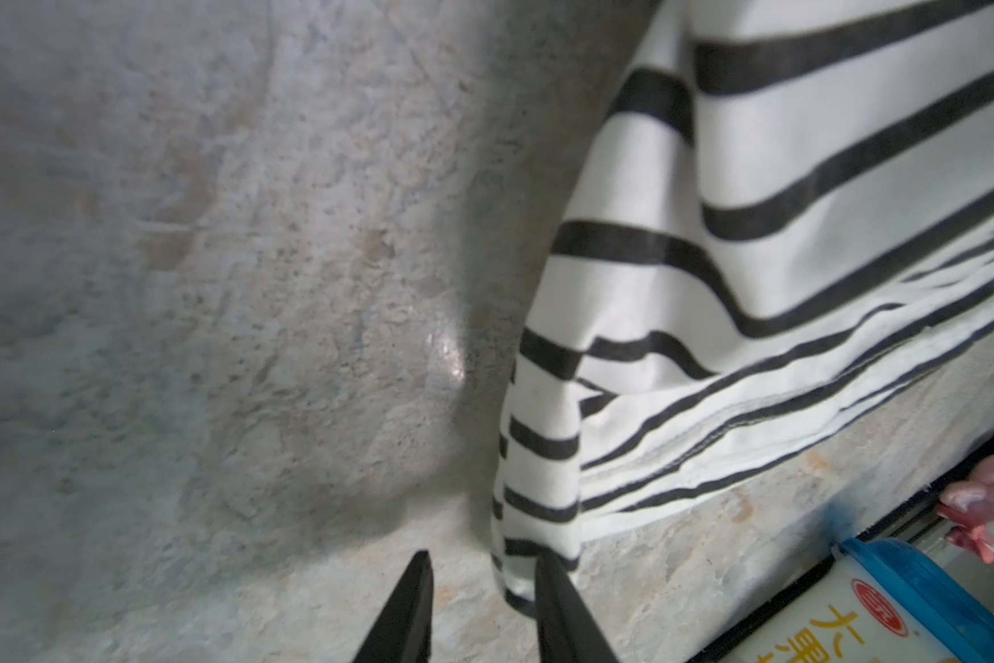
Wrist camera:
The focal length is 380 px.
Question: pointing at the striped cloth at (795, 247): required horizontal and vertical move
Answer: The horizontal and vertical correction to target the striped cloth is 0.050 meters to the right and 0.074 meters up.

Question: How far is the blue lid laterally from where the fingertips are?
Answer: The left/right gap between the gripper fingers and the blue lid measures 0.207 meters to the right.

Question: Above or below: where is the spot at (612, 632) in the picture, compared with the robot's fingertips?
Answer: The spot at (612, 632) appears below the robot's fingertips in the picture.

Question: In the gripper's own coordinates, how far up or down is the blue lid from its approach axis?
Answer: In the wrist camera image, the vertical offset of the blue lid from the gripper's pointing line is 0.086 meters down.

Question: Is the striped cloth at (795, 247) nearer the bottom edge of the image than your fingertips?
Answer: No.

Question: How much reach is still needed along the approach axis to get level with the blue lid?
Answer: The fingertips would draw even with the blue lid after a forward move of 0.051 meters.

